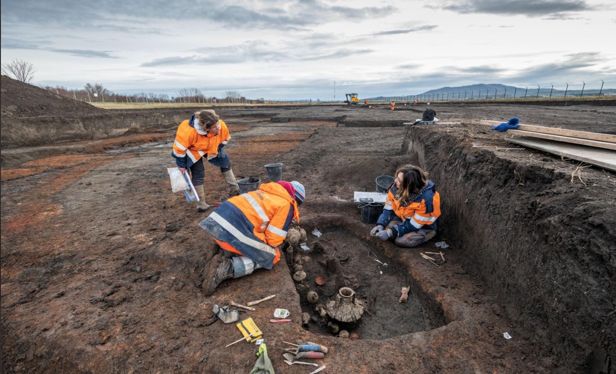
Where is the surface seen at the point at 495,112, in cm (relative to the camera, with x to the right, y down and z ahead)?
(1224, -487, 1819)

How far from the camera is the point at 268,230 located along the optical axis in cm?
359

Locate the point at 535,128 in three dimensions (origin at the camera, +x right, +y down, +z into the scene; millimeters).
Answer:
(3996, -1022, 4891)

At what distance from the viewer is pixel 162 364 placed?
2527mm

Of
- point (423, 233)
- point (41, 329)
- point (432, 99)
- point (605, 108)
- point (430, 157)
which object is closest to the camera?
point (41, 329)

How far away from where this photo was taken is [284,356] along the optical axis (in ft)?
8.34

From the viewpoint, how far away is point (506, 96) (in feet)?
149

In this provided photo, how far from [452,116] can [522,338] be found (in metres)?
15.1

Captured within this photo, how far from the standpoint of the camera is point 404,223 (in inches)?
174

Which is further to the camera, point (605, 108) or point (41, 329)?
point (605, 108)

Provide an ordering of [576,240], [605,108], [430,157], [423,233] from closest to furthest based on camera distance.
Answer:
[576,240] → [423,233] → [430,157] → [605,108]

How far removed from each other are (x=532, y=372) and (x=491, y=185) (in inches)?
85.1

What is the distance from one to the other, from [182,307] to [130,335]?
1.73 feet

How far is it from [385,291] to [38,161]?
1357 centimetres

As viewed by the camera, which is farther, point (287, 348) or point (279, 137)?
point (279, 137)

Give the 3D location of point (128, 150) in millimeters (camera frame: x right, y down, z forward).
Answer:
(-8544, -1752, 13281)

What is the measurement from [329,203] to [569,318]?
4.24m

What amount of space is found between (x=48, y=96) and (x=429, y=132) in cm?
2349

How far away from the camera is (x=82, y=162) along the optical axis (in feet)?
34.4

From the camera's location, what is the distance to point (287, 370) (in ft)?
8.00

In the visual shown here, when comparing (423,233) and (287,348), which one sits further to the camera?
(423,233)

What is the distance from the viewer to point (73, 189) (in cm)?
738

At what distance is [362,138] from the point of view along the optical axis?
13.6 m
